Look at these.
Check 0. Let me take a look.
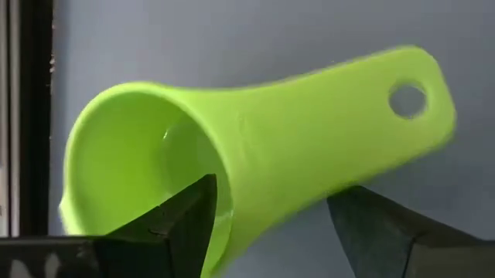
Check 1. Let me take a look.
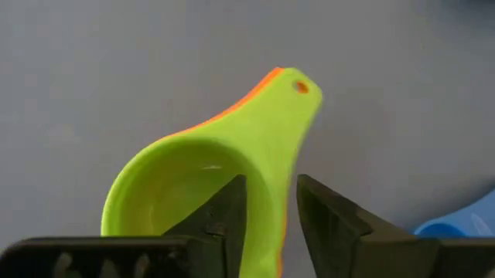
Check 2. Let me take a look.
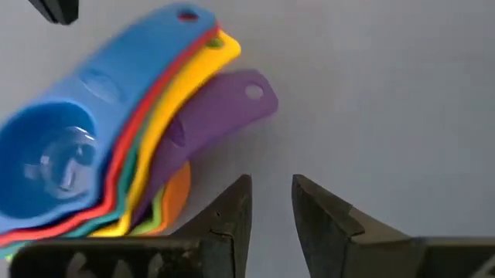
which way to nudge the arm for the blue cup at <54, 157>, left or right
left
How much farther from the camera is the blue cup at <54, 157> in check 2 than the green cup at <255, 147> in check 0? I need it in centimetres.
3.0
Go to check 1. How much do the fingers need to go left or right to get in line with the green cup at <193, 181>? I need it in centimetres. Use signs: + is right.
-4.1
